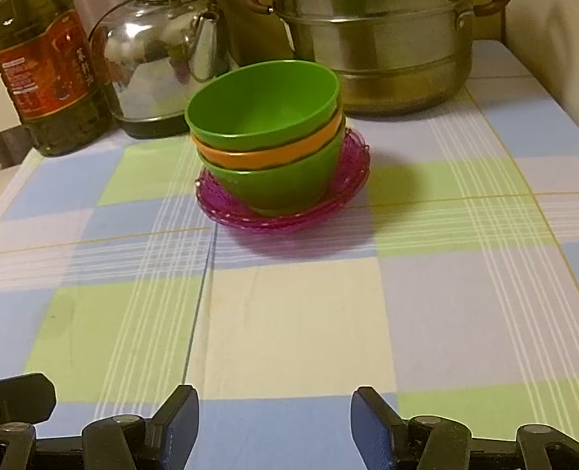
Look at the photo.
**Question:** Would you say the steel steamer pot at pixel column 376, row 1 or the orange bowl at pixel column 256, row 157 is farther from the camera?
A: the orange bowl B: the steel steamer pot
**Answer:** B: the steel steamer pot

**Question:** Which of these is closer to the viewer: the pink plate at pixel column 352, row 176 or the steel kettle at pixel column 166, row 49?
A: the steel kettle B: the pink plate
**Answer:** B: the pink plate

**Question:** In this picture, how far from the camera is the oil bottle at pixel column 45, row 61?
A: 1.181 m B: 0.682 m
**Answer:** B: 0.682 m

**Question:** How far is the spot at column 572, row 68 from me, looking through this camera?
A: 0.580 m B: 1.258 m C: 2.726 m D: 0.268 m
**Answer:** A: 0.580 m

**Question:** If you measured from the camera, would the green bowl at pixel column 263, row 104 or the spot at column 310, row 167 be closer?
A: the spot at column 310, row 167 B: the green bowl at pixel column 263, row 104
**Answer:** A: the spot at column 310, row 167

